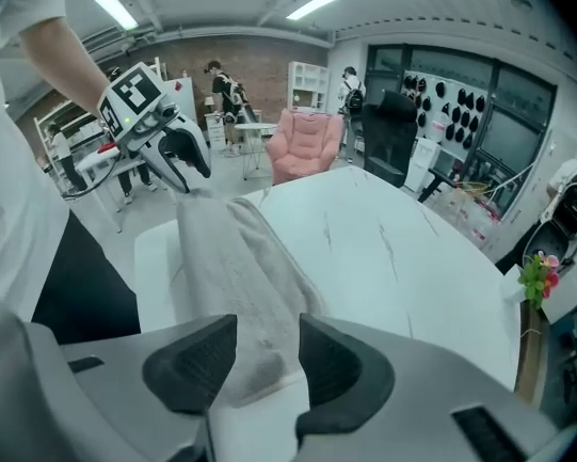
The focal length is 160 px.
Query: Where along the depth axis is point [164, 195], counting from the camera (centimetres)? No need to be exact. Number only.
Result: 168
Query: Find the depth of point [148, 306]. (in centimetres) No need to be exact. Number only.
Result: 16
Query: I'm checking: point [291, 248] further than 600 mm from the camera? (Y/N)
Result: N
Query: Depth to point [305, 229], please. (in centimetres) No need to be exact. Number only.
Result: 30
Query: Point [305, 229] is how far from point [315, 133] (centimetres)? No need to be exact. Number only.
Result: 167
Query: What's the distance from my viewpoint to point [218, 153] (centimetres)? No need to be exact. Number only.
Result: 284
